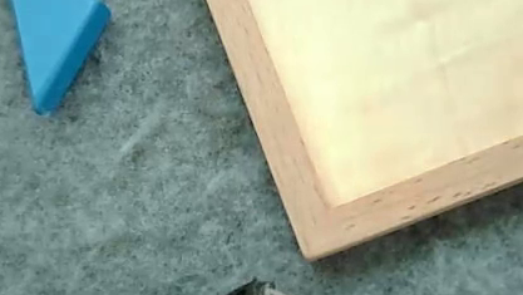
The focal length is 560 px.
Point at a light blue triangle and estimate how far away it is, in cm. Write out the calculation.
Location: (50, 24)
Edge pixels: (19, 36), (109, 17)
Size in the image = sqrt((109 - 19)^2 + (36 - 17)^2) = 92 px
Real size ≈ 2.4 cm
Distance = focal length * real size / size in the image = 560 * 2.4 / 92 = 14.6 cm
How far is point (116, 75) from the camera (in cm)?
15.4
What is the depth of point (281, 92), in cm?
14.3
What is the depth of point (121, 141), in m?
0.151
